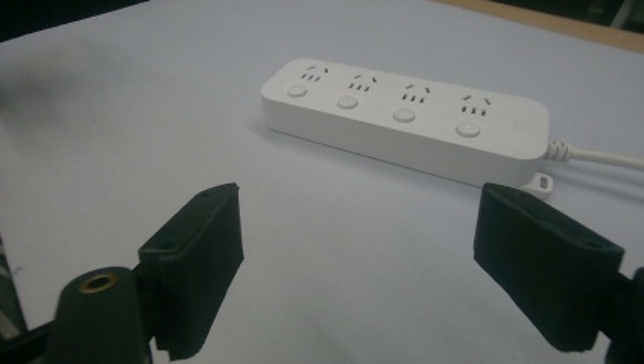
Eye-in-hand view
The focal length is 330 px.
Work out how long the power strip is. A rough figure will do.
around 19cm
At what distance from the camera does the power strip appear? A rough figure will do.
around 20cm
